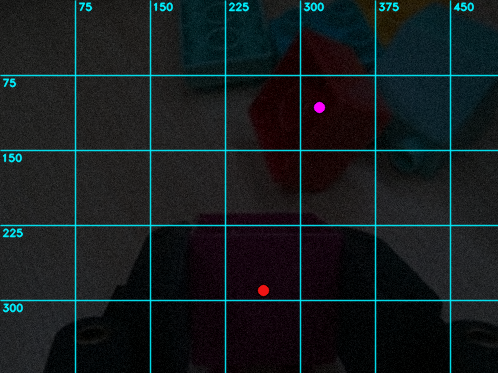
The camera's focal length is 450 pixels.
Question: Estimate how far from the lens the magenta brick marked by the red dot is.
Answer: 3.6 inches

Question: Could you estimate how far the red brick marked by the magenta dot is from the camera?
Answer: 4.9 inches

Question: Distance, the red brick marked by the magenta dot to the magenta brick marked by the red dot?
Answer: 2.4 inches

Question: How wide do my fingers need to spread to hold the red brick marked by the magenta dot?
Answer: 1.4 inches

